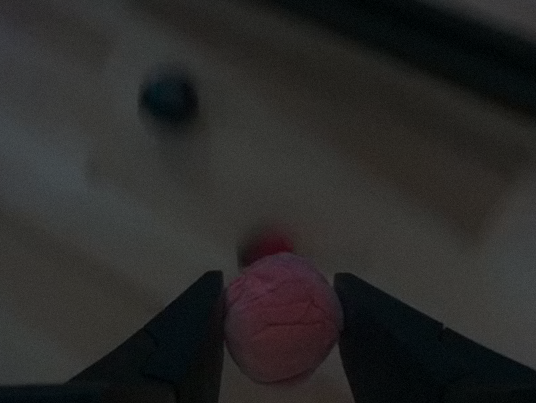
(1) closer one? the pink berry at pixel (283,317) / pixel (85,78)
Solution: The pink berry at pixel (283,317).
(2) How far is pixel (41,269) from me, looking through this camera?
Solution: 209 mm.
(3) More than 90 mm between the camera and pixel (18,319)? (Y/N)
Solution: Y.
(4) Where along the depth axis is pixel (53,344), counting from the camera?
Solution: 211 mm.
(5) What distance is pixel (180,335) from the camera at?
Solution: 71 mm.
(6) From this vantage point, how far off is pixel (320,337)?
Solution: 93 mm.
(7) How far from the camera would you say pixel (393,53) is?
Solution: 158 mm.
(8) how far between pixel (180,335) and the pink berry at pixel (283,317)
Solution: 28 mm.
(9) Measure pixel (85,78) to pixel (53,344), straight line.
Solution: 130 mm.
